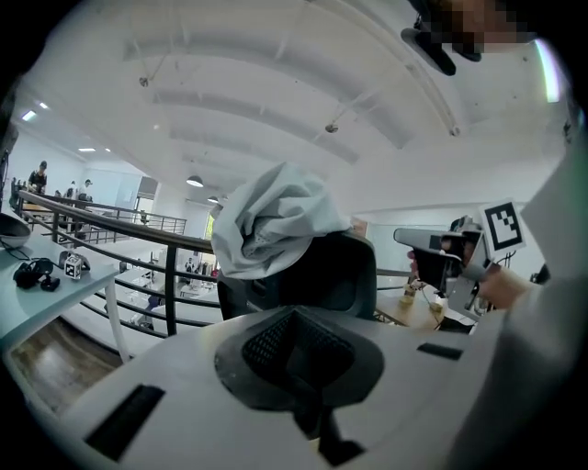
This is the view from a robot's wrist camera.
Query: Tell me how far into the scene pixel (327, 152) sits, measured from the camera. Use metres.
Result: 3.545 m
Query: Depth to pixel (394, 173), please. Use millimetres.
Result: 2423 mm
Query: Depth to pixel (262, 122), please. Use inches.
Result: 107.0 in
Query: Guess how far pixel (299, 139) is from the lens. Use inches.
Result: 129.1 in
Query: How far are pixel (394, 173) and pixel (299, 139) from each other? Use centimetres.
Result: 250.6 cm
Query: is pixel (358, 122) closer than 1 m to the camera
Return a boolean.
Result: false
